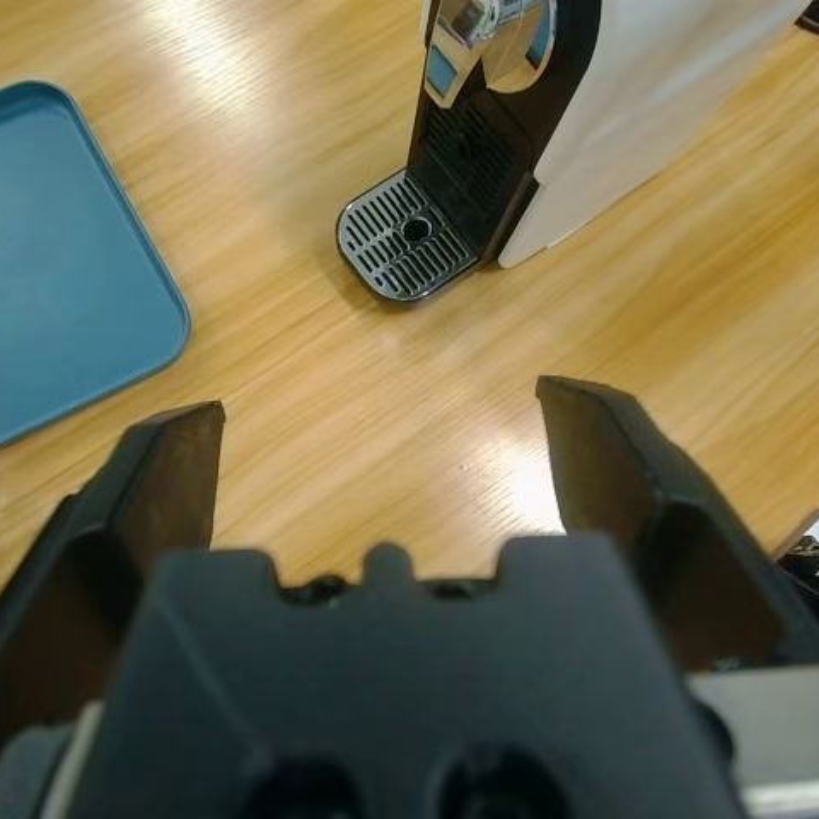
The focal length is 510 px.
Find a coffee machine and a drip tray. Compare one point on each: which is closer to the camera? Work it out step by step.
Coffee machine: at (557, 103), depth ≈ 21.7 cm
Drip tray: at (398, 239), depth ≈ 34.4 cm
Compare the depths: 21.7 < 34.4
Closer to the camera: coffee machine
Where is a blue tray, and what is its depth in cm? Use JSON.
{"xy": [29, 299], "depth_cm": 33.5}
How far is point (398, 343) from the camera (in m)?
0.353
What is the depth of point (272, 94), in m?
0.379
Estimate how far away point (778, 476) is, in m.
0.359
